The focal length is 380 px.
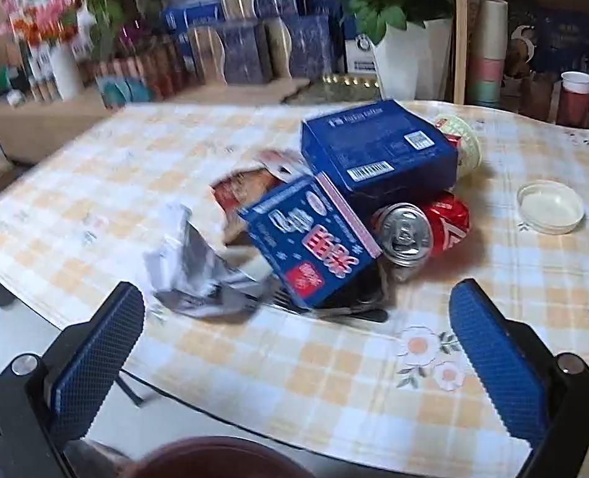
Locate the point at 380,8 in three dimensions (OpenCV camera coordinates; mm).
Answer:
(139, -362, 516)

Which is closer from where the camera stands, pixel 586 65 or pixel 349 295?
pixel 349 295

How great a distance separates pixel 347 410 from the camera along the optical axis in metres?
0.268

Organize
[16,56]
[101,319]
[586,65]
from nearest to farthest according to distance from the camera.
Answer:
[101,319] < [586,65] < [16,56]

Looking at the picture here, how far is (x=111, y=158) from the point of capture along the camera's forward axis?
2.083 ft

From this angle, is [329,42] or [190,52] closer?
[329,42]

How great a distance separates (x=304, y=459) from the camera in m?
0.668

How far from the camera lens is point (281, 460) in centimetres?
37.7

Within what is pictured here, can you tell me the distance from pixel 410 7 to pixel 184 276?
1.752 feet

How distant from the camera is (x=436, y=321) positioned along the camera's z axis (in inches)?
12.44

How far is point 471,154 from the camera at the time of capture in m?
0.415

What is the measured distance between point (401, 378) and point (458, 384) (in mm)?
46

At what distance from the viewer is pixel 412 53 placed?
58.6cm

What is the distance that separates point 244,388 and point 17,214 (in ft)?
1.672

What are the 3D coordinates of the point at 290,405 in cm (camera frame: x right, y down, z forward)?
(-0.3, 13.1, 27.7)

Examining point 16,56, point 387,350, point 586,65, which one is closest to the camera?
point 387,350

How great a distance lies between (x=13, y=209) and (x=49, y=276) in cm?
24.6

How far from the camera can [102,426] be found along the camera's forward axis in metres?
0.734

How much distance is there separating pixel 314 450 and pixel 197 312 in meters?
0.168

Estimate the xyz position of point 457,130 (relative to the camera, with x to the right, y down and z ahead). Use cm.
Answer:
(19.6, -12.5, 41.3)

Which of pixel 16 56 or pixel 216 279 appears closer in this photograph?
pixel 216 279

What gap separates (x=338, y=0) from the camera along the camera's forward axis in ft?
2.570

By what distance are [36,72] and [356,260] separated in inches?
72.04
